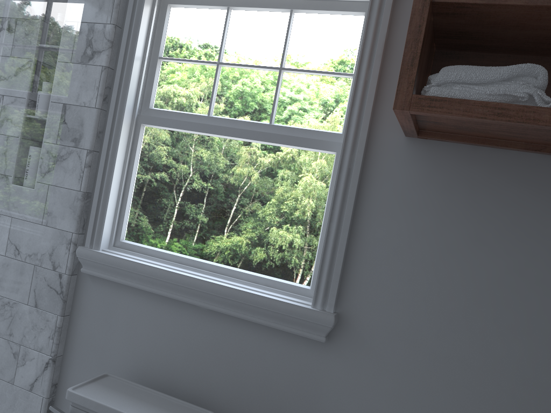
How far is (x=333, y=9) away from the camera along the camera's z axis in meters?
1.63

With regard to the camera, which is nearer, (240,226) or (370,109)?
(370,109)

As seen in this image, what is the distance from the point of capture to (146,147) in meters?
13.9

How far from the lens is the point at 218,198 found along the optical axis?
45.9ft

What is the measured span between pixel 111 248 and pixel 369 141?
3.47 ft

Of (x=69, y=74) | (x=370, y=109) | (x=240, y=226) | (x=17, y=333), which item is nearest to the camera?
(x=370, y=109)

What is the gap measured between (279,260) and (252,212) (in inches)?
63.5

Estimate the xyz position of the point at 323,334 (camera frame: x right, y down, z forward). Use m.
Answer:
(0.15, 0.40, 1.49)

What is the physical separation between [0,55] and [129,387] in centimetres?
420

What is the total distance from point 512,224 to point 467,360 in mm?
411

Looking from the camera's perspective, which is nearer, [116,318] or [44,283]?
[116,318]

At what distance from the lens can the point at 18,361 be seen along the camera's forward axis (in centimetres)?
382

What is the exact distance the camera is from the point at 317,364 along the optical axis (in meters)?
1.52

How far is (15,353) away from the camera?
3.82 meters

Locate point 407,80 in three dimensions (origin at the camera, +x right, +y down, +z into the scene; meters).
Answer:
(0.31, -0.29, 1.12)

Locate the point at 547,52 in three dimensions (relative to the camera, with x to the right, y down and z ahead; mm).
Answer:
(738, -418, 1294)

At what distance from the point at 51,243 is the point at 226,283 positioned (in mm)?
3262

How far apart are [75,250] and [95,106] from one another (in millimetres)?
558

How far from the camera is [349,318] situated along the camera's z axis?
1496 millimetres

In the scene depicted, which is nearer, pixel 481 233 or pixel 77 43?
pixel 481 233

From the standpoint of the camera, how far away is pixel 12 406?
3.72 m

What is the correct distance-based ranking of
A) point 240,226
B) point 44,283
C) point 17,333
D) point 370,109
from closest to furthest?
point 370,109, point 17,333, point 44,283, point 240,226

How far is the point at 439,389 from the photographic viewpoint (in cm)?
140
